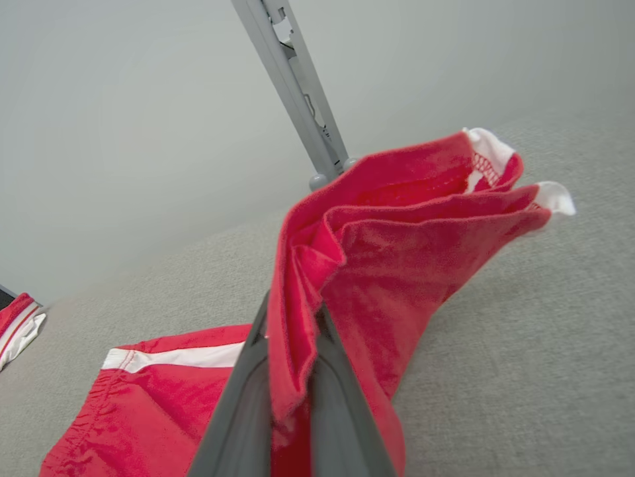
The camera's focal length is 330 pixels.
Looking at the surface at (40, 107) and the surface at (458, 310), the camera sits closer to the surface at (458, 310).
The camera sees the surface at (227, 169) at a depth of 0.624 m.
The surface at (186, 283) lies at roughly 0.339 m from the camera.
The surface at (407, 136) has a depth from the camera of 0.591 m.
